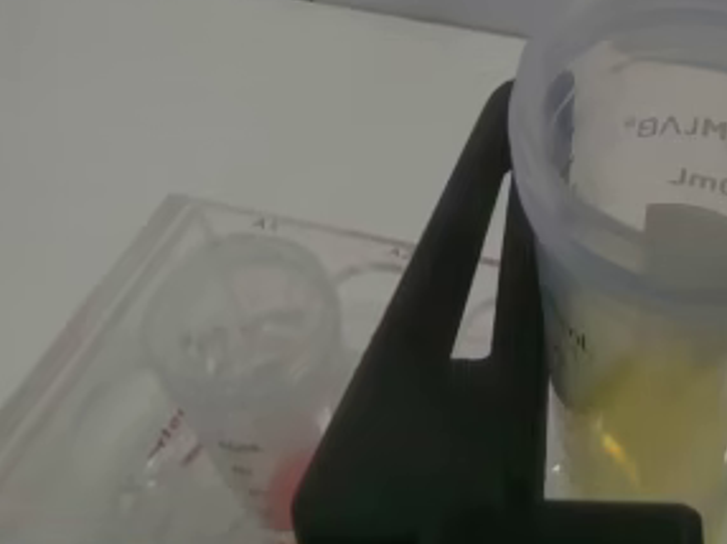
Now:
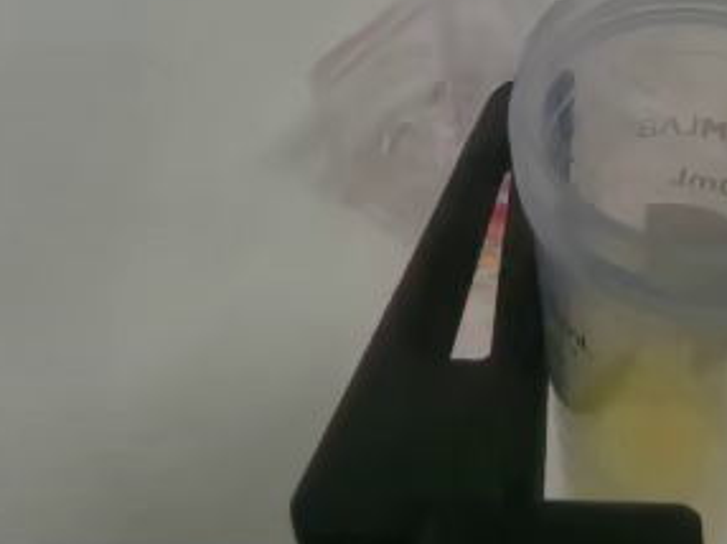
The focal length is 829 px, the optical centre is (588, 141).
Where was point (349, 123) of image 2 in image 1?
[84, 456]
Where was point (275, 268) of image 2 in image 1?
out of view
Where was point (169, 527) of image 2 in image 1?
out of view
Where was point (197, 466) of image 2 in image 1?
out of view
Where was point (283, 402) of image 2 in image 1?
out of view
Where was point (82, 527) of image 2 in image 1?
out of view
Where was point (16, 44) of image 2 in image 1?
out of view
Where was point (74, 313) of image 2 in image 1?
out of view
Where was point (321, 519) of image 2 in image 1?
on the gripper
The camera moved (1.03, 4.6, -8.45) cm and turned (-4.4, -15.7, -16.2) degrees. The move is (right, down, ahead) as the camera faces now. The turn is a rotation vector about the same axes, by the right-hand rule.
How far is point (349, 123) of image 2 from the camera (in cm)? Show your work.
In image 1: (84, 456)
Lens distortion: too large to triangulate
Depth ≈ 36.7 cm
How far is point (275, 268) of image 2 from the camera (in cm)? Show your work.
In image 1: out of view, so can't triangulate
Depth ≈ 31.7 cm
